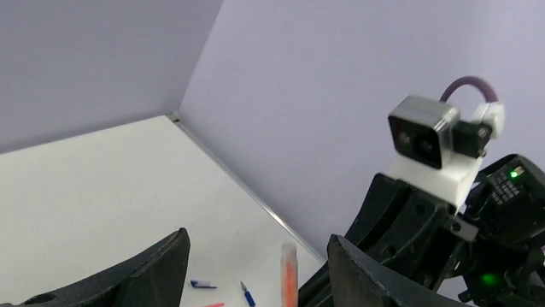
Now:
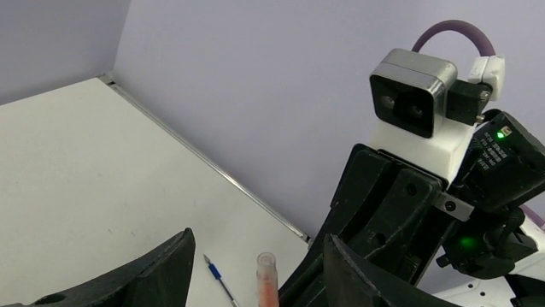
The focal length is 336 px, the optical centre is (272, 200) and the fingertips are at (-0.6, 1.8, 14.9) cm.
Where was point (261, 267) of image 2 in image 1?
[284, 253]
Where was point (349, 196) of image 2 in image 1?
[367, 215]
